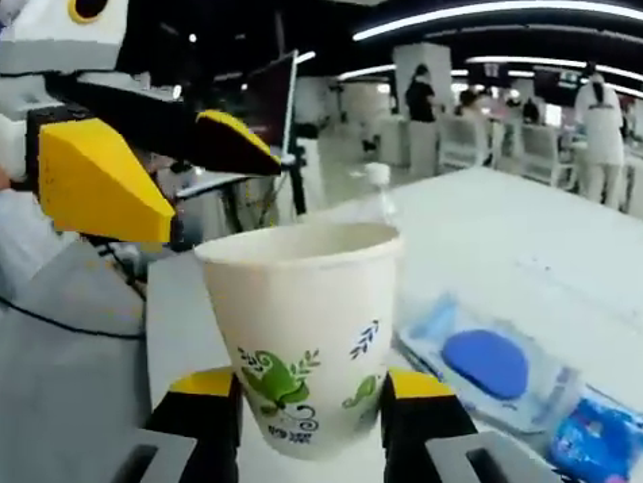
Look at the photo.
The surface at column 339, row 183 and the surface at column 512, row 100: distance?
8.4ft
The surface at column 426, row 230 and the surface at column 420, row 106: distance?
10.0ft
The surface at column 493, row 66 and the surface at column 438, row 80: distance?
6.4ft
How far away from the viewer does the surface at column 426, row 230 sit?
1.8ft
